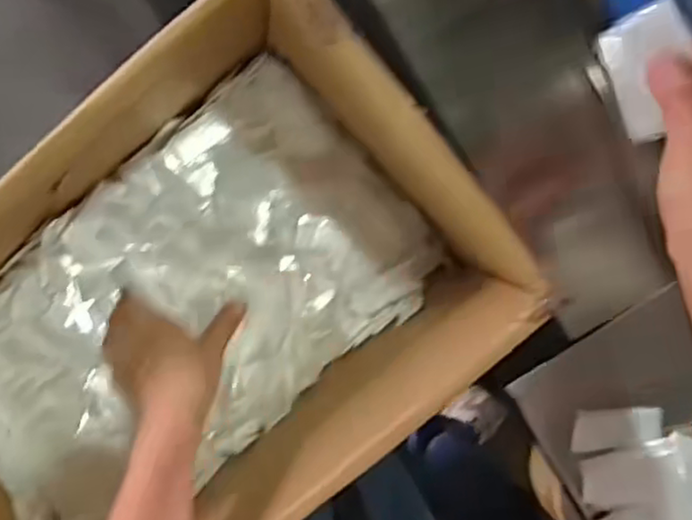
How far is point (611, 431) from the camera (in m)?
0.500
